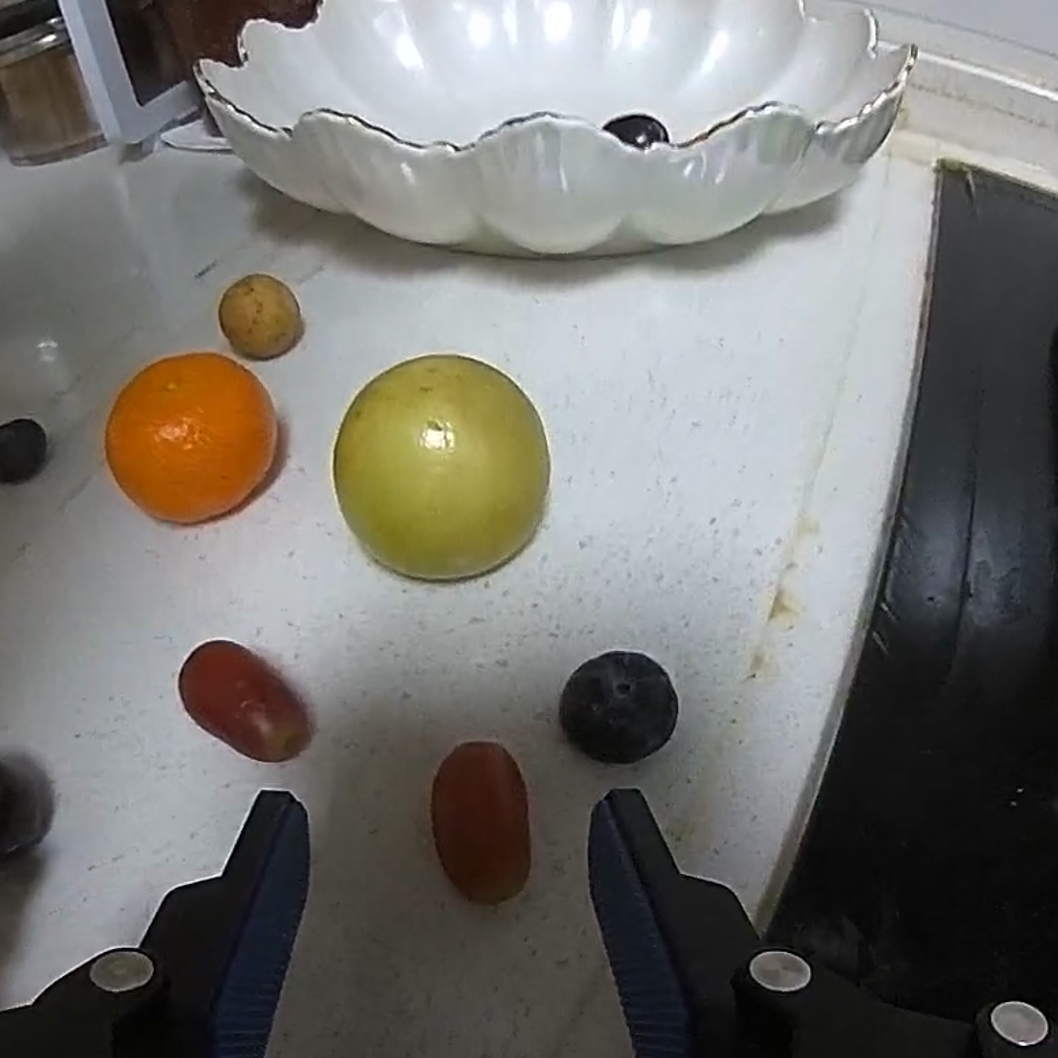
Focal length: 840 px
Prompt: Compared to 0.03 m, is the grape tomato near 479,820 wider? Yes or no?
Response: no

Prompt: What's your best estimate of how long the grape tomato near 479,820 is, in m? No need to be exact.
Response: 0.03

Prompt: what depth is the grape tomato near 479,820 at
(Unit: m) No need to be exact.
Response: 0.14

